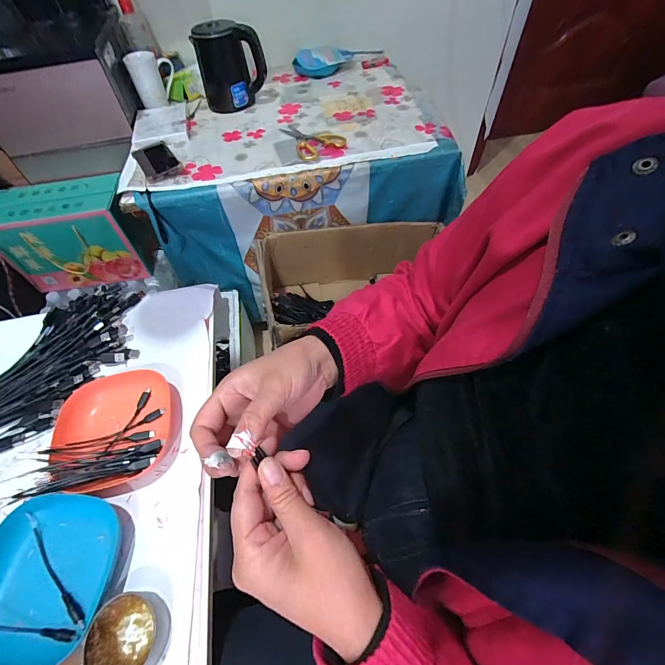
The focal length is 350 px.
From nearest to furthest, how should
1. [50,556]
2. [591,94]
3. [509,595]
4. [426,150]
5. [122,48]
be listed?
[509,595]
[50,556]
[426,150]
[122,48]
[591,94]

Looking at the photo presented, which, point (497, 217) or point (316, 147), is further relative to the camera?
point (316, 147)

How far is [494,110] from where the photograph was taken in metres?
1.437

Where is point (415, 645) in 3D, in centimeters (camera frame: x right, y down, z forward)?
(4.9, 18.6, 22.2)

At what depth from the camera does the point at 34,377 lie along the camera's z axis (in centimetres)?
46.8

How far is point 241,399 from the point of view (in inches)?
11.40

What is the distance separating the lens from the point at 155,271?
3.463ft

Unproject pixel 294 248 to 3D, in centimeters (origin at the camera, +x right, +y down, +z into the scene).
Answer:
(-9.4, -20.5, 83.1)

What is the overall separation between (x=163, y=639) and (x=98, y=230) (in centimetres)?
84.3

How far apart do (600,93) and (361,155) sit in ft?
5.111

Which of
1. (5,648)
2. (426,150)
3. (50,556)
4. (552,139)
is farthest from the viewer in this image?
(426,150)

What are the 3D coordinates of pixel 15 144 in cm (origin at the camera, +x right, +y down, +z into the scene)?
(-75.2, -44.9, 76.9)

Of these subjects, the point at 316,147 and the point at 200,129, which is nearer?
the point at 316,147

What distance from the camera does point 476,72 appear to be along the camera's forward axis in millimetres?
1251

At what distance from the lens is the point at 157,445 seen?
1.327 ft

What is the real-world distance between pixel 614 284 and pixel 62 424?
542 mm

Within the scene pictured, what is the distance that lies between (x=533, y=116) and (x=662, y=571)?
1974mm

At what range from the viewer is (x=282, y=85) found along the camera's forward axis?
96.6 centimetres

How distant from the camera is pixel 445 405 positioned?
290 mm

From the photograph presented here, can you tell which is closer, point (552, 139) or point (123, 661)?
point (552, 139)

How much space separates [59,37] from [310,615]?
119.2 centimetres

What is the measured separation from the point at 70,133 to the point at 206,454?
938 millimetres

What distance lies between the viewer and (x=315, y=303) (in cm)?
79.8
